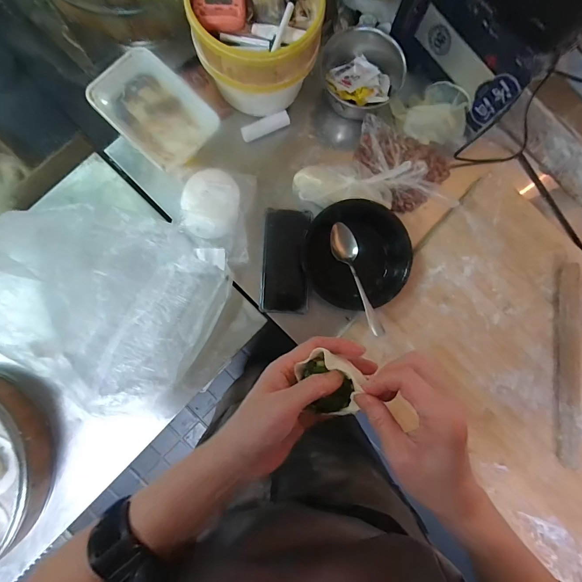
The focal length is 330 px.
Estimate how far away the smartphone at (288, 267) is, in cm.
53.3
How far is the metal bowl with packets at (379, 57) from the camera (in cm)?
53.0
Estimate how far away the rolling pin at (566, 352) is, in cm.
52.8
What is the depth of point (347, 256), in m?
0.510
